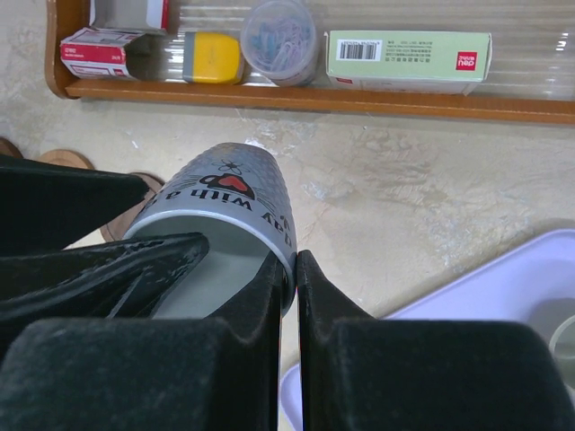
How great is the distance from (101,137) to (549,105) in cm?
41.1

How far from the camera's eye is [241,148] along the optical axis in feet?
0.55

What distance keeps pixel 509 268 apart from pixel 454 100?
0.15m

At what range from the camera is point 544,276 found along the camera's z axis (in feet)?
0.95

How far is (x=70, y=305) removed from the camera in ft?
0.31

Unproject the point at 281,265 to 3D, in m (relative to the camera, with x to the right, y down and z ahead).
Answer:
(-0.004, 0.016, 0.125)

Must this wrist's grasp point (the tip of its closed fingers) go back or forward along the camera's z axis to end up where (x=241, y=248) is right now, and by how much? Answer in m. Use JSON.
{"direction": "forward", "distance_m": 0.027}

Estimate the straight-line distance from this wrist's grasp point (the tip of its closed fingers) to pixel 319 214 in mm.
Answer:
182

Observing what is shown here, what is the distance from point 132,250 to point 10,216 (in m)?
0.05

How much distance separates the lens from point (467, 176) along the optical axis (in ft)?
0.99

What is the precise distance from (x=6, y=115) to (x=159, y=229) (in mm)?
382

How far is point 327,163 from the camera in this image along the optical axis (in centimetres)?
32.4

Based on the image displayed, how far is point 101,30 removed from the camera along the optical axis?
0.34m

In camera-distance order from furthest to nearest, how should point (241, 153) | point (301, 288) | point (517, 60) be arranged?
1. point (517, 60)
2. point (241, 153)
3. point (301, 288)

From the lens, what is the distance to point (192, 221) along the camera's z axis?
0.16m

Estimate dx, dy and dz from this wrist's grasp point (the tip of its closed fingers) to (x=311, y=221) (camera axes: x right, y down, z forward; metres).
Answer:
(0.018, -0.015, 0.180)

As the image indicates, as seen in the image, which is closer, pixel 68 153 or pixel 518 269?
pixel 518 269

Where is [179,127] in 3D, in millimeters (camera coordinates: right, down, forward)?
(-114, -93, 351)

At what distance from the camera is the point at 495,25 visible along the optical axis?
0.29 meters

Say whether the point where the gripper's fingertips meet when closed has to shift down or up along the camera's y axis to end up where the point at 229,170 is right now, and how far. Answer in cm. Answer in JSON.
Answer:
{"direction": "up", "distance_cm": 3.6}

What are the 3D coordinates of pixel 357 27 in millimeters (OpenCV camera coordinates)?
(57, -172, 312)

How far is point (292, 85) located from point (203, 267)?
201 mm

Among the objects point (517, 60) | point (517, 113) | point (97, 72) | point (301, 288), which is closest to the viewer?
point (301, 288)

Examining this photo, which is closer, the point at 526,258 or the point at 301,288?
the point at 301,288

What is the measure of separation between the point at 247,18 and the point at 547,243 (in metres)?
0.31

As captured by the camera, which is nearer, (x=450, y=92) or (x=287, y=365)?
(x=450, y=92)

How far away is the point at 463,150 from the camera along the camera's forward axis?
302 mm
